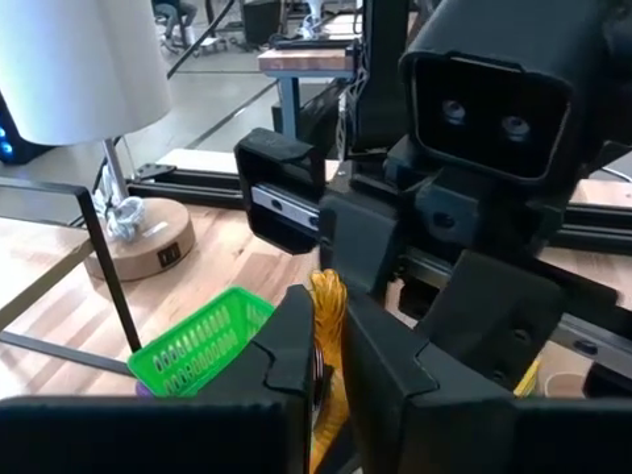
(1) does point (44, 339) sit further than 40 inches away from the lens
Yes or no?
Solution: No
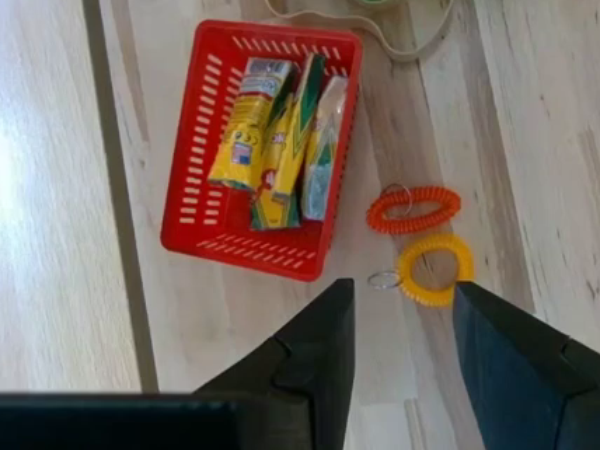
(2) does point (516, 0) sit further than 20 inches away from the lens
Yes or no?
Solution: No
